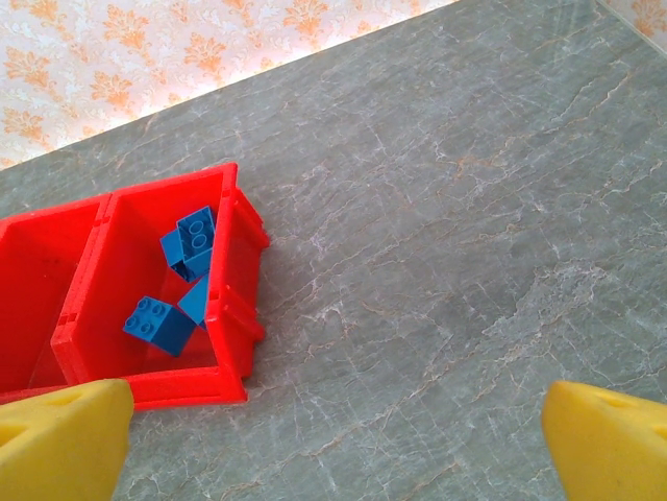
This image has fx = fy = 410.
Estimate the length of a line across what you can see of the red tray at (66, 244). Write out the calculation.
Physical size ≈ 17.2 cm
Edges: (134, 186), (134, 394)
Size in pixels = 394 − 186 = 208 px
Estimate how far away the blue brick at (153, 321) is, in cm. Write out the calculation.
Physical size ≈ 4.7 cm
Edges: (134, 311), (187, 338)
Size in pixels = √((187 − 134)² + (338 − 311)²) = 59 px
Depth = focal length × physical size ÷ size in pixels = 410 × 4.7 ÷ 59 = 32.7 cm
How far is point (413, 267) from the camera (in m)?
0.329
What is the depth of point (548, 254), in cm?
30.4
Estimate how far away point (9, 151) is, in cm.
60.0
